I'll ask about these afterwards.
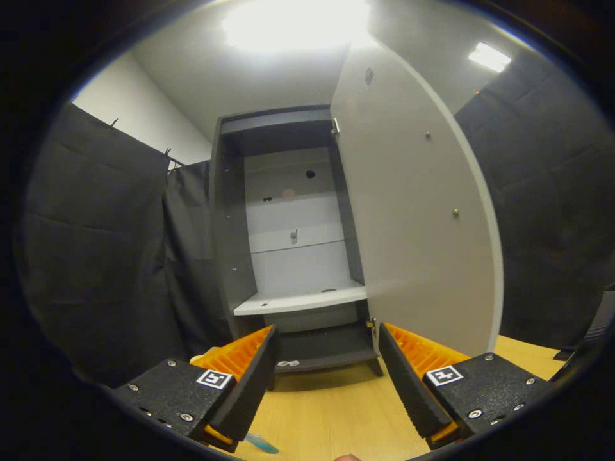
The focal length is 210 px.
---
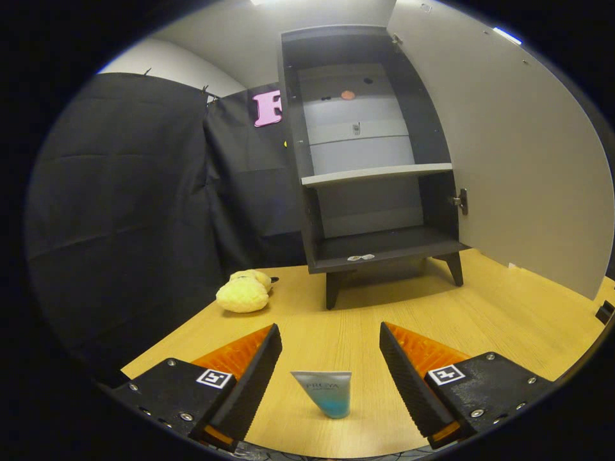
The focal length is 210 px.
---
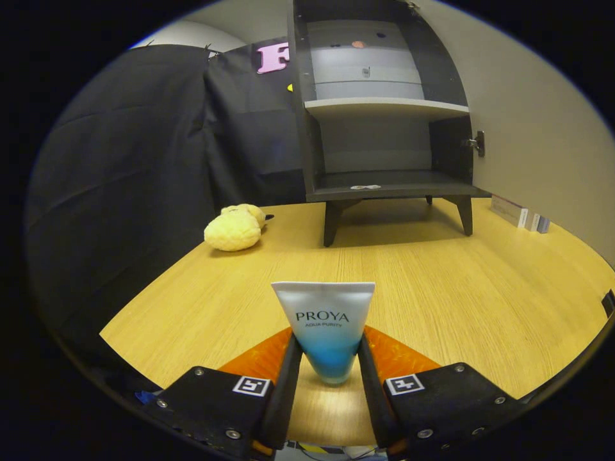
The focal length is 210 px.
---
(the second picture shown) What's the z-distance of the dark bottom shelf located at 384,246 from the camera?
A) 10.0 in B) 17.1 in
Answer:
B
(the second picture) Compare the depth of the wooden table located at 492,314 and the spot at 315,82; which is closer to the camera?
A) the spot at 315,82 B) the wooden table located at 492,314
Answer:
B
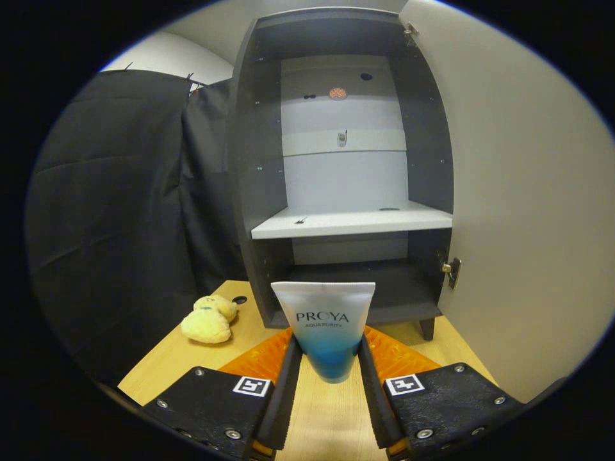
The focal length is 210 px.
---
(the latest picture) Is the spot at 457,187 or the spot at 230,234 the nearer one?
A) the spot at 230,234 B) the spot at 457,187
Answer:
B
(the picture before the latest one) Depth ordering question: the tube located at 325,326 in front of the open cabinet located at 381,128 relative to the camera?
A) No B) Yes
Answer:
B
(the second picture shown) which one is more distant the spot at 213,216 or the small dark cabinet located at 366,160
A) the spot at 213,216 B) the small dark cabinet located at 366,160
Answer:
A
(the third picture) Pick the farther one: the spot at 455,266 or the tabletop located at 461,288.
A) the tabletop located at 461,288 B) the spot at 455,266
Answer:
B
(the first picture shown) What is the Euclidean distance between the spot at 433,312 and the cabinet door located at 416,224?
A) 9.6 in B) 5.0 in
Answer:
B
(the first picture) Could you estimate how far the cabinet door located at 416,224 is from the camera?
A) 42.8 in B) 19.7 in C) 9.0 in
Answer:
C
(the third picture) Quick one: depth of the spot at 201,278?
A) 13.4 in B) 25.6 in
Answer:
A
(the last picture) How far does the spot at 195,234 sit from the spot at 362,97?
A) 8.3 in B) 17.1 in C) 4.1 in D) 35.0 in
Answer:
D
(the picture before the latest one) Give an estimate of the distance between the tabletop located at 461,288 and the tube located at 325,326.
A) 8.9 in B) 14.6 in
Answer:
A
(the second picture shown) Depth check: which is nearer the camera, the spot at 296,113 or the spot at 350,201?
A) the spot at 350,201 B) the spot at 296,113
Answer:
B
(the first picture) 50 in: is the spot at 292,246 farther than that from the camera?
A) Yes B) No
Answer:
B
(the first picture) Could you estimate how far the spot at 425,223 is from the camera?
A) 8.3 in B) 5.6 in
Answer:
A
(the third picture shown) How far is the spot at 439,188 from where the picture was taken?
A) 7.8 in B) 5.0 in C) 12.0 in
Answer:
C
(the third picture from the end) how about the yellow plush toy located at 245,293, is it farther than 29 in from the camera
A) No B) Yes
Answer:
A
